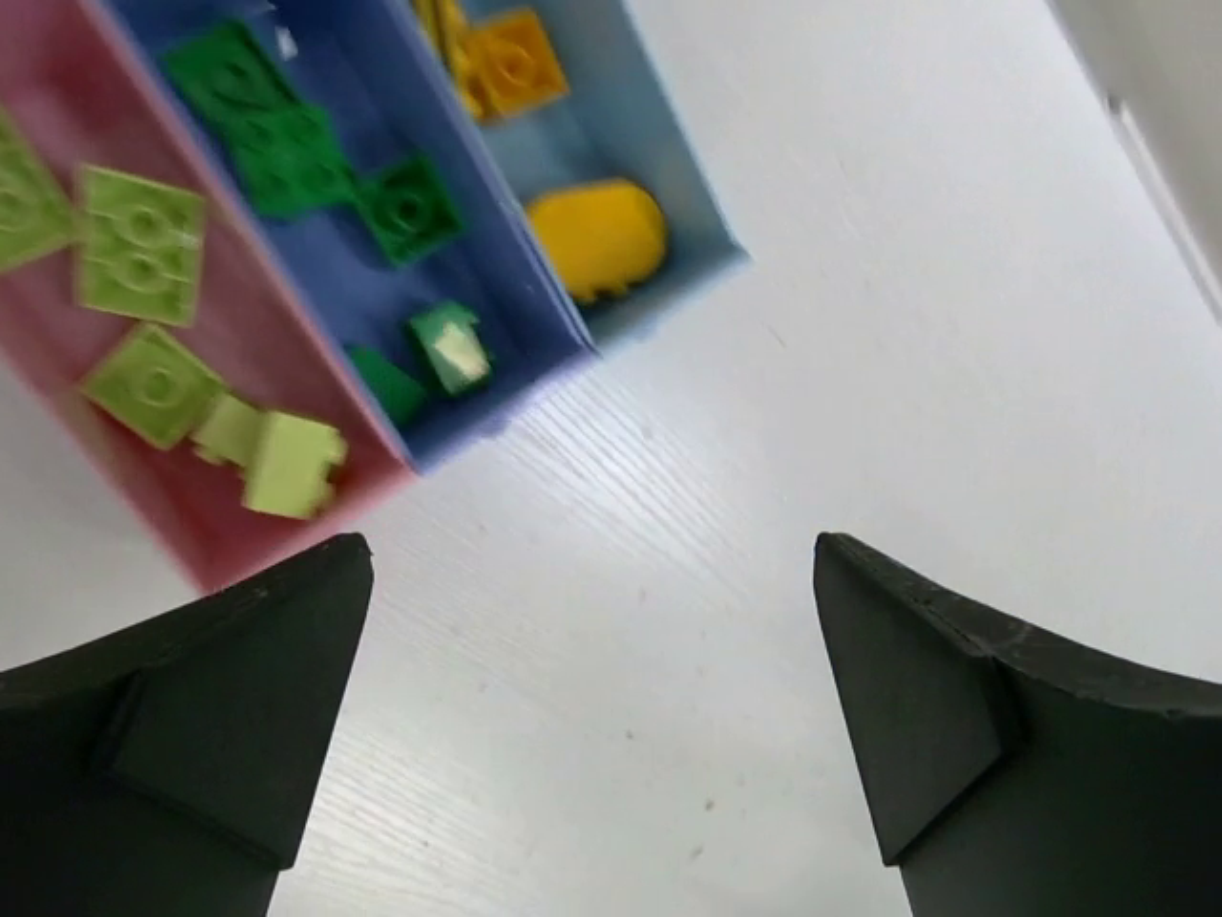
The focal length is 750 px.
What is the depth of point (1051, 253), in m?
0.461
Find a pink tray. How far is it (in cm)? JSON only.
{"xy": [79, 96], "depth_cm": 24.9}
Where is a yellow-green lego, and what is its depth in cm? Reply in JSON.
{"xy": [298, 449], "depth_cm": 23.4}
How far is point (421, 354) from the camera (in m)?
0.292
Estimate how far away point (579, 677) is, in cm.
36.1
